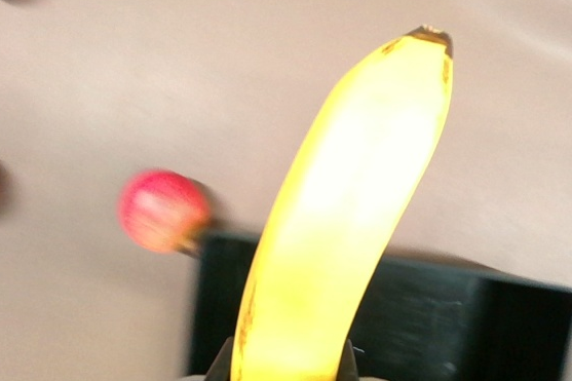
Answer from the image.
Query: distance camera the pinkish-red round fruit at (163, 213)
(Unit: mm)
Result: 357 millimetres
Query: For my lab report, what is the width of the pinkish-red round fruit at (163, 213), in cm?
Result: 7.7 centimetres
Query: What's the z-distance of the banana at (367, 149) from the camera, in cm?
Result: 10.8 centimetres
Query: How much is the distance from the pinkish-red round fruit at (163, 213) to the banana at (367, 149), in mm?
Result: 290 millimetres
